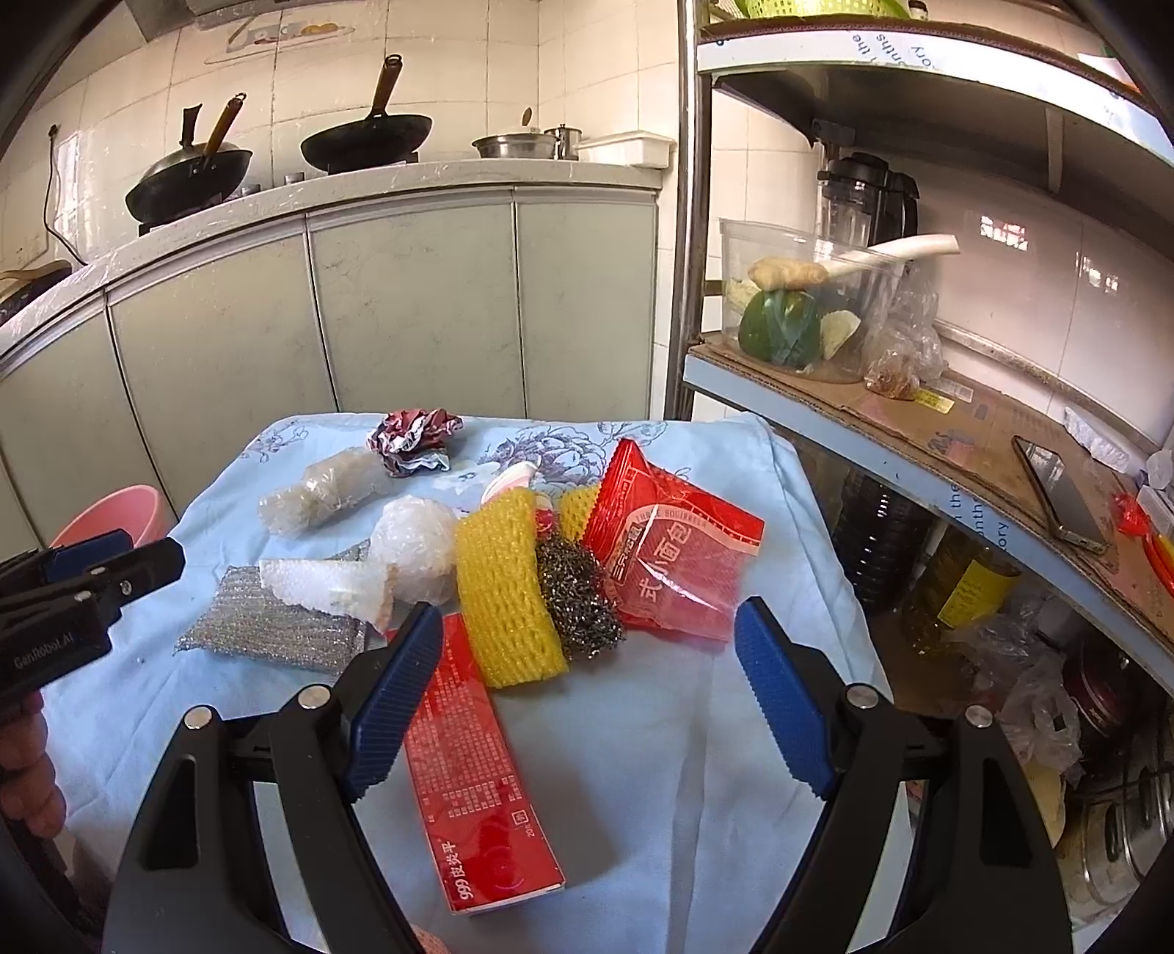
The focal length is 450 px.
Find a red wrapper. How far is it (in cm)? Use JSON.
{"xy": [670, 544], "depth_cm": 20.7}
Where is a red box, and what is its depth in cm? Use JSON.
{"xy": [491, 853], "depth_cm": 11.2}
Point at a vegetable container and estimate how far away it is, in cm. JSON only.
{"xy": [805, 299], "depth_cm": 40.3}
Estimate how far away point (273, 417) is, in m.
0.66
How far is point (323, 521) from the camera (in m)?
0.29
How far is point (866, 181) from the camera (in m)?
0.43
